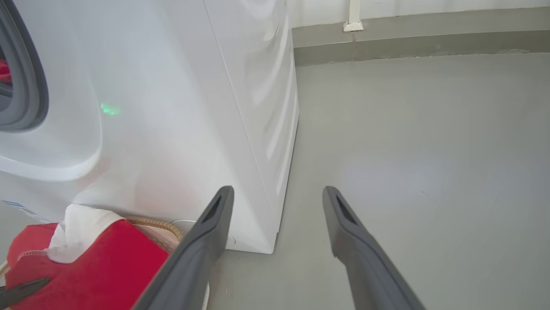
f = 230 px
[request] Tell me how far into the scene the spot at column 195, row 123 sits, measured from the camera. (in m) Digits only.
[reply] 0.169
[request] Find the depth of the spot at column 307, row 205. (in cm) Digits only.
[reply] 43.5
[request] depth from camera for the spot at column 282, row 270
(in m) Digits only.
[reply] 0.358
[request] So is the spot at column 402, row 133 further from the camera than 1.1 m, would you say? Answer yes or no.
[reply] No
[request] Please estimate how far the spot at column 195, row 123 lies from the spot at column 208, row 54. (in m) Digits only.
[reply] 0.052
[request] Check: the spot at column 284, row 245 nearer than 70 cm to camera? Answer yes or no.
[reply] Yes
